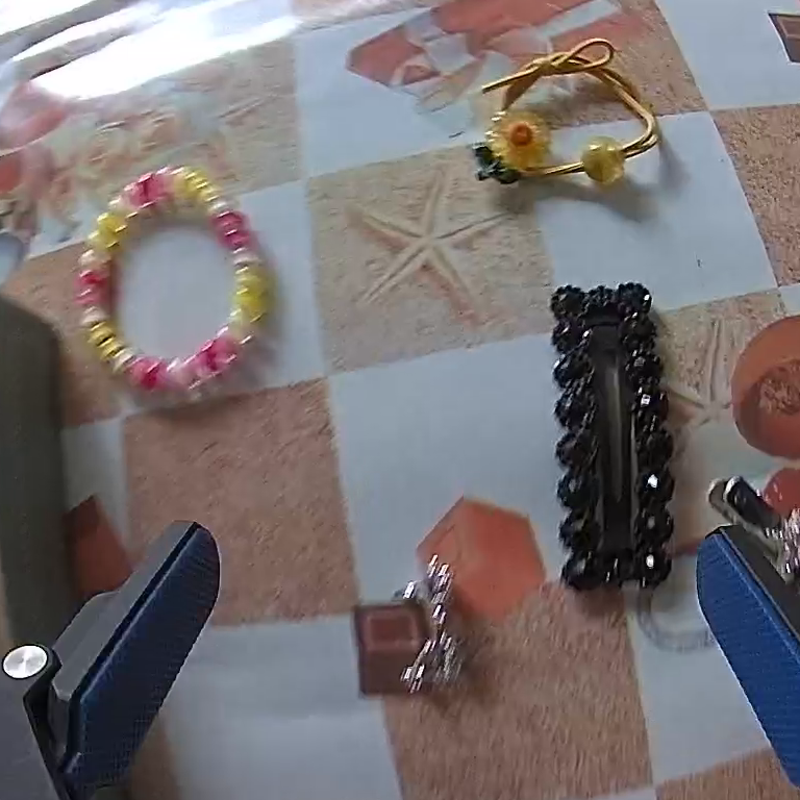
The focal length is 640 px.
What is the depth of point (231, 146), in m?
0.20
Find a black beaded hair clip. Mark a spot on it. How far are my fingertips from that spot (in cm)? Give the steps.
Where the fingertips would meet: pixel (452, 518), depth ≈ 13.1 cm
Black beaded hair clip: pixel (611, 408), depth ≈ 15.8 cm
Ahead = object depth − fingertip depth = 15.8 − 13.1 = 2.7 cm
Right of the fingertips ≈ 4.0 cm
Down from the fingertips ≈ -2.0 cm
Total distance = √(ahead² + right² + down²) = √(2.7² + 4.0² + (-2.0)²) = 5.2 cm
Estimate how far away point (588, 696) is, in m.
0.15
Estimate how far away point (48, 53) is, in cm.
21.9
